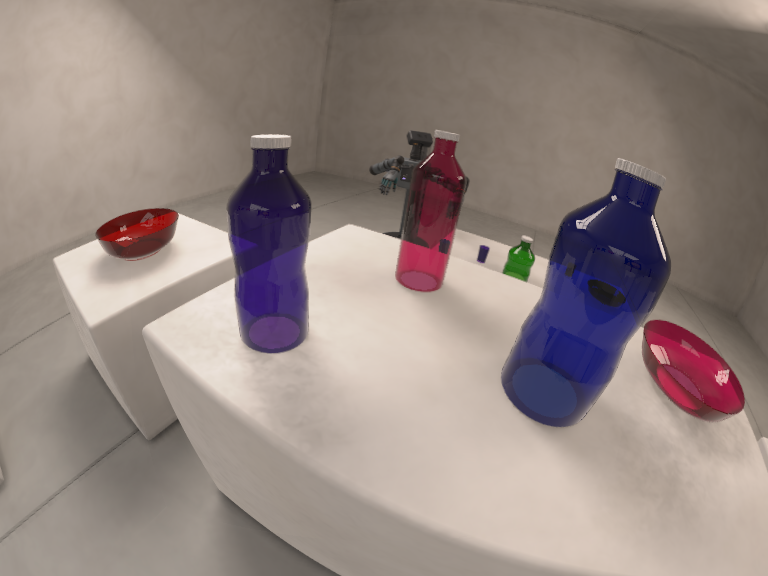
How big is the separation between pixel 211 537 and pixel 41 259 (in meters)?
3.367

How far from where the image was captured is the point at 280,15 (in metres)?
3.528

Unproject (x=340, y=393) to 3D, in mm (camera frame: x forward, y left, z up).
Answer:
(507, 71, -173)

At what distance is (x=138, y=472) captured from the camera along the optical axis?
2.855ft

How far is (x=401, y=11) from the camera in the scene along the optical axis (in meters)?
3.916

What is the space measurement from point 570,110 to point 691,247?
2809 millimetres

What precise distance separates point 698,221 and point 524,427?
5.338 m

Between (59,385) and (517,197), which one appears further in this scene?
(517,197)

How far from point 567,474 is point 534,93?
16.050ft

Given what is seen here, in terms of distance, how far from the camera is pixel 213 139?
3684mm

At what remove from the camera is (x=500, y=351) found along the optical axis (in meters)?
0.655

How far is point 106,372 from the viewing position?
0.846 m

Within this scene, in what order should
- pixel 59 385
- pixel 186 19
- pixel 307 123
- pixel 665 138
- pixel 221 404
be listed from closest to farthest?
pixel 221 404 < pixel 59 385 < pixel 186 19 < pixel 665 138 < pixel 307 123

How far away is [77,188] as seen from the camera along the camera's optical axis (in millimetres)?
2221

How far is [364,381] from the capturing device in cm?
53.8

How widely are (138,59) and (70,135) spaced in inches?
44.38

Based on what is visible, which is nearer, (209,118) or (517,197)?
(209,118)

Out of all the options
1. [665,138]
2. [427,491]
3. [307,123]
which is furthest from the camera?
[307,123]

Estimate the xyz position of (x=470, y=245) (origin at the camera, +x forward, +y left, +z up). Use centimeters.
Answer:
(222.1, -61.3, 30.1)

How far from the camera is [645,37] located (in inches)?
96.71

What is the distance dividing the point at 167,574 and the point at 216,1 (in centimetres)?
523.2

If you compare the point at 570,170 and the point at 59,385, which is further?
the point at 570,170

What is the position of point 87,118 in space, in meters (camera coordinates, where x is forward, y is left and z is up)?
(2.006, 3.094, 1.769)
